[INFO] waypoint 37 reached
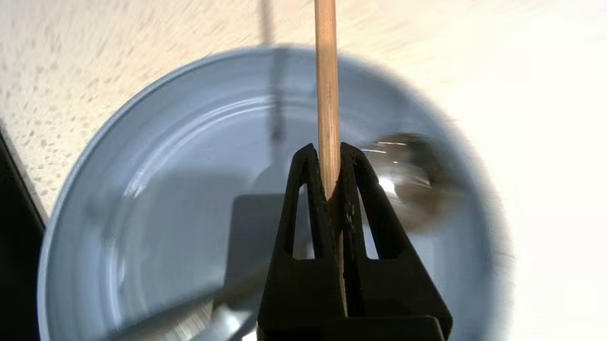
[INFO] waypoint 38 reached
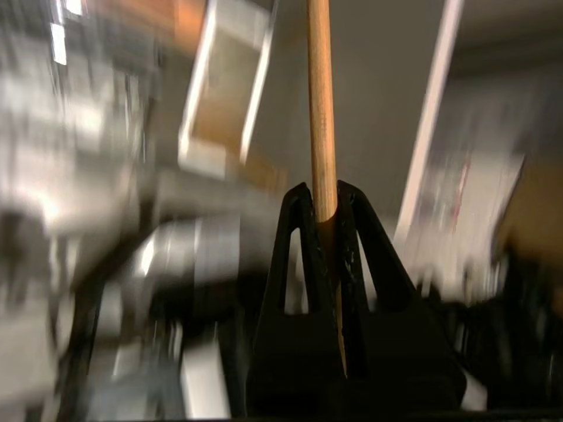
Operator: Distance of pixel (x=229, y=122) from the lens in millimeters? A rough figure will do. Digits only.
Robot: 439
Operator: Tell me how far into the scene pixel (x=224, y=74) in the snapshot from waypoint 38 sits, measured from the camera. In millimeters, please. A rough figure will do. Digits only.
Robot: 422
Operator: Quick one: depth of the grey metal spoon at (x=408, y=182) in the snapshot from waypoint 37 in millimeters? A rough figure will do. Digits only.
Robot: 167
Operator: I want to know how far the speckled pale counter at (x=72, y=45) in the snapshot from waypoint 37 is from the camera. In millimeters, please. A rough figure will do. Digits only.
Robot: 192
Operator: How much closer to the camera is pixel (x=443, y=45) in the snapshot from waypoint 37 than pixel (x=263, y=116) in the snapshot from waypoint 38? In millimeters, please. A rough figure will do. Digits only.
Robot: 256
